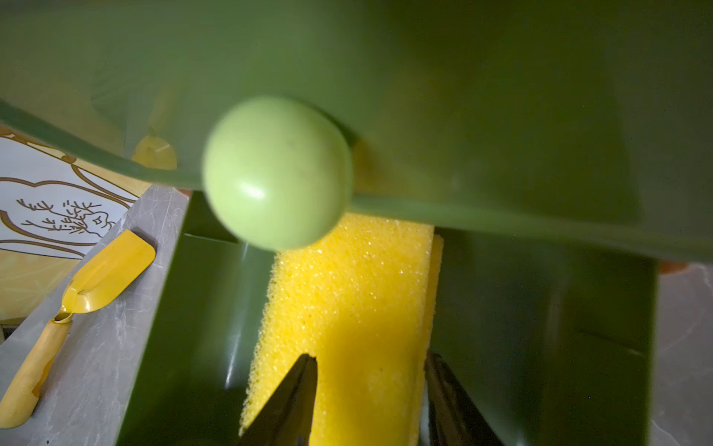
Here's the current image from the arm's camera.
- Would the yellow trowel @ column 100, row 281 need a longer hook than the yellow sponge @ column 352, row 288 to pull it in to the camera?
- yes
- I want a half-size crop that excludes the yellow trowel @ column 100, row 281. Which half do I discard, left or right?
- left
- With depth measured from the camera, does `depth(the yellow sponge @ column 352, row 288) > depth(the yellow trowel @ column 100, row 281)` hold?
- no
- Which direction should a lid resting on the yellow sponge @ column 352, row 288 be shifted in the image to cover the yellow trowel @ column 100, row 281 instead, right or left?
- left
